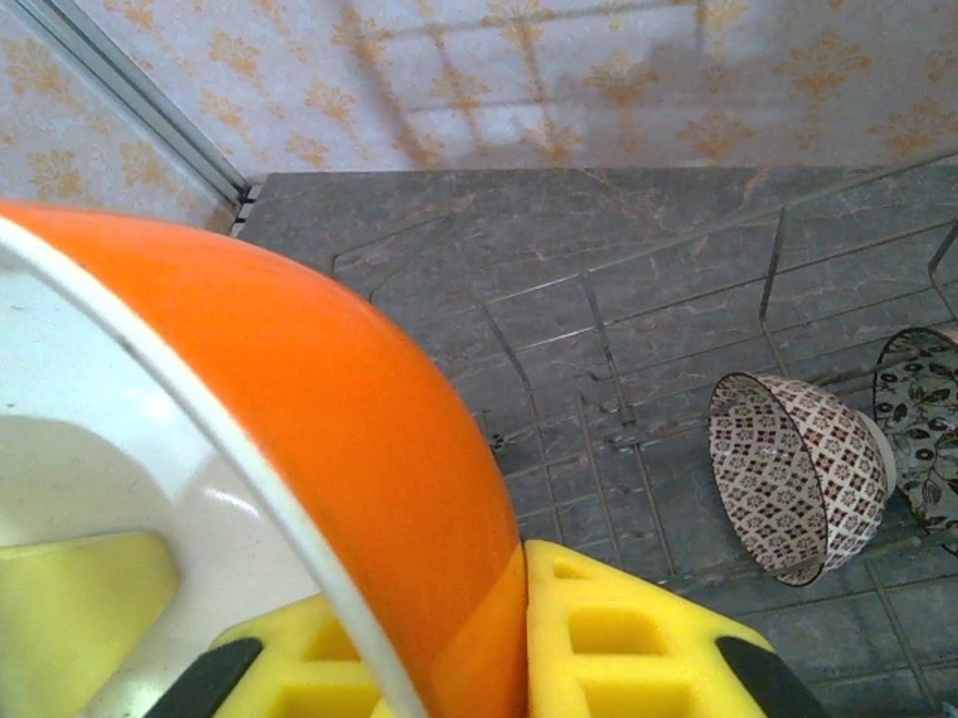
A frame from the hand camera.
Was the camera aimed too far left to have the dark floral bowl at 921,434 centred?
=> yes
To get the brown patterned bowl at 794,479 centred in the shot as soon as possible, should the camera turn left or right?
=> right
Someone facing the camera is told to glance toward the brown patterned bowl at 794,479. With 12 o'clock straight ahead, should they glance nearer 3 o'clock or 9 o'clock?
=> 9 o'clock
